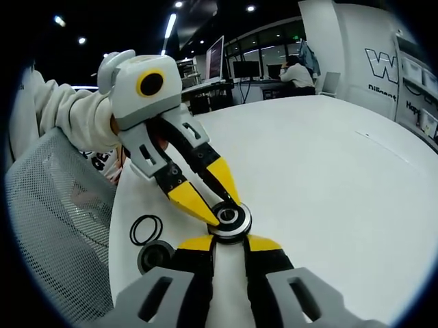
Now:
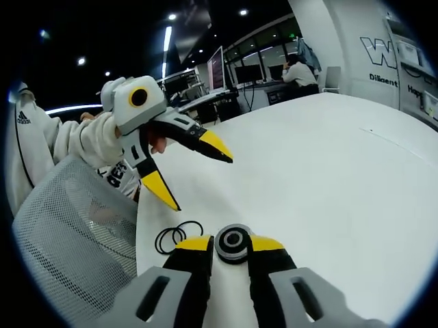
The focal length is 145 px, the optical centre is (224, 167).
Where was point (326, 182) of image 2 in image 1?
[323, 180]
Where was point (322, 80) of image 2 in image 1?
[320, 84]
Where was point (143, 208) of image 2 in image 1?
[121, 193]
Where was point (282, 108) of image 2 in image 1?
[278, 105]
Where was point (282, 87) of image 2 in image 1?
[278, 86]
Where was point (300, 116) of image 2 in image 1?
[296, 113]
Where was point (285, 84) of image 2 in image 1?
[282, 83]
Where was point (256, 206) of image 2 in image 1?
[246, 200]
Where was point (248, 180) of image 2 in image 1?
[237, 171]
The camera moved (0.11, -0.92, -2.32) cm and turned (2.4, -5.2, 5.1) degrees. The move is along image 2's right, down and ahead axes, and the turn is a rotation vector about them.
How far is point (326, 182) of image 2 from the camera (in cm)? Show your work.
In image 1: (323, 180)
Lens distortion: too large to triangulate
Depth by eye ≈ 17.6 cm
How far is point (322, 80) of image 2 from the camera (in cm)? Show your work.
In image 1: (320, 84)
Lens distortion: too large to triangulate
Depth by eye ≈ 159.1 cm
